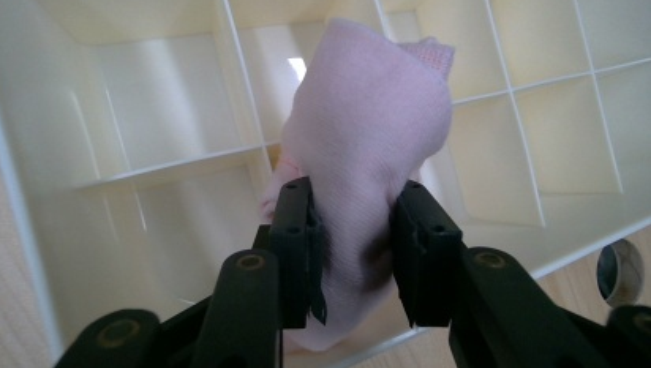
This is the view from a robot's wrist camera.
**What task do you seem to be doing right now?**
I seem to be putting a rolled sock into a divided organizer, or taking it out.

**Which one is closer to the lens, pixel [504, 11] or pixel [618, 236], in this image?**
Pixel [618, 236]

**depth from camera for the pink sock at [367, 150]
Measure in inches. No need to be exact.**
3 inches

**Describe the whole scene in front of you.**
My black gripper is holding a bundled piece of pink fabric, which looks like a rolled sock. Beneath it is an off-white plastic tray divided into many compartments, and the tray rests on a light wood-look surface.

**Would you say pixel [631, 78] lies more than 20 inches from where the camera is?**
No

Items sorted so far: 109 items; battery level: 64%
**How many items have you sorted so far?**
I have sorted 109 items so far.

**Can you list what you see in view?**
Gripper jaws, pink fabric bundle, divided tray, wood-look surface, round metallic object

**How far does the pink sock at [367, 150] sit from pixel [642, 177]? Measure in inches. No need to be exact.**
8 inches

